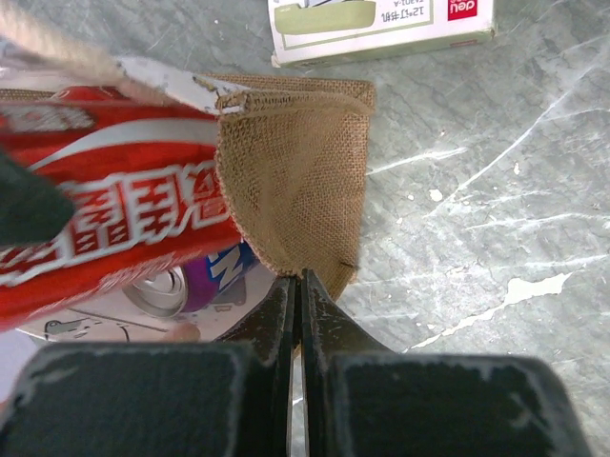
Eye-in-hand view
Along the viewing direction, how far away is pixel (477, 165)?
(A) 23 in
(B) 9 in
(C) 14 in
B
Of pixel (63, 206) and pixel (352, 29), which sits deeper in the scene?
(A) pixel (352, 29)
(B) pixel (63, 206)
A
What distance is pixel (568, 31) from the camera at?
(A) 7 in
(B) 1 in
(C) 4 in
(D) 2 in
A
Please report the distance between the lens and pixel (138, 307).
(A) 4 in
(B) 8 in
B
